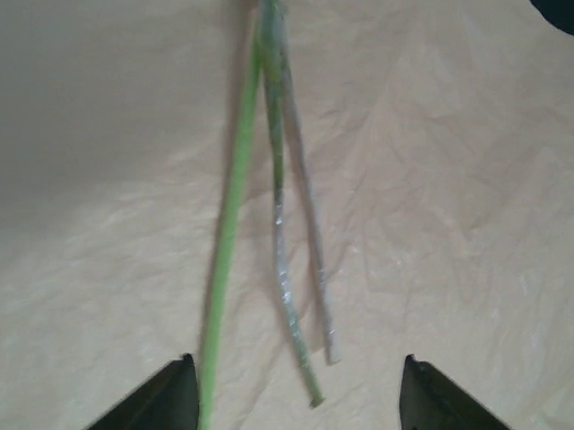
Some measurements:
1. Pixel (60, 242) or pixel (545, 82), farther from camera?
pixel (545, 82)
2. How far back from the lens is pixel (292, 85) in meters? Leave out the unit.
0.21
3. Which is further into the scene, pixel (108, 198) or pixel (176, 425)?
pixel (108, 198)
